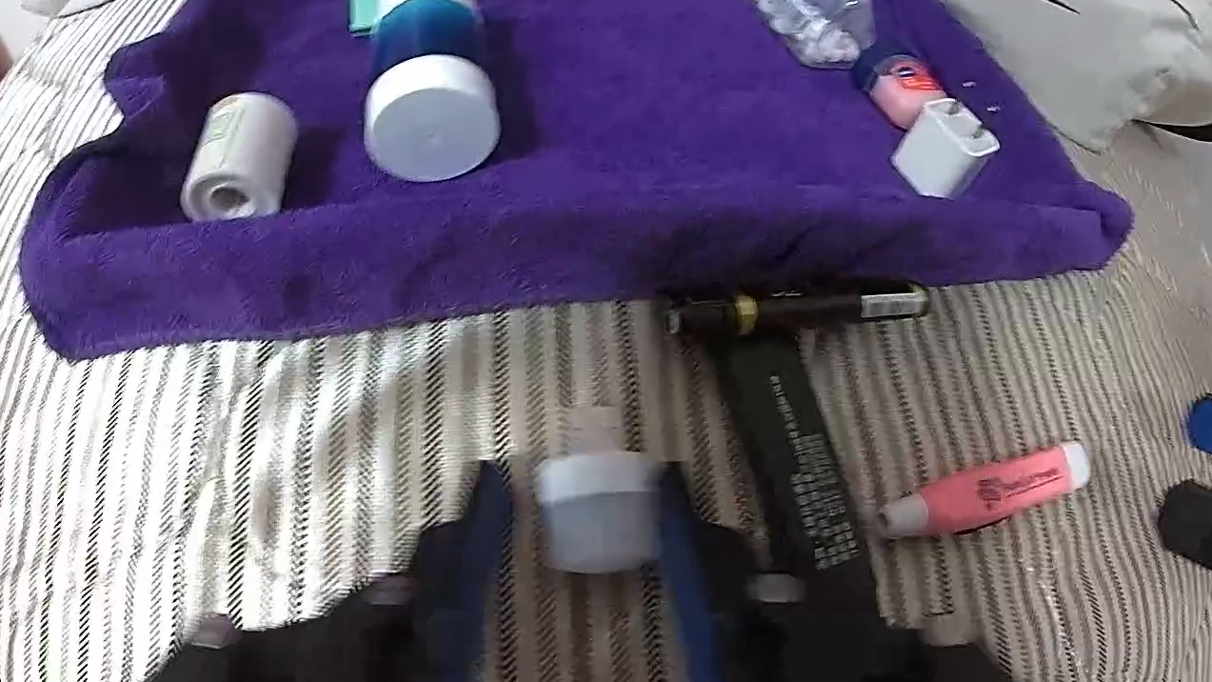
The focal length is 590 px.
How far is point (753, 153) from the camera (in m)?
0.182
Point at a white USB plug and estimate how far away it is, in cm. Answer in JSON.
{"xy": [599, 512], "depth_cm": 11.0}
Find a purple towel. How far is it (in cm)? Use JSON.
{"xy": [635, 146], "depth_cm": 17.7}
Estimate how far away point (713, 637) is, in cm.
7.1
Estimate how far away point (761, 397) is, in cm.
13.3
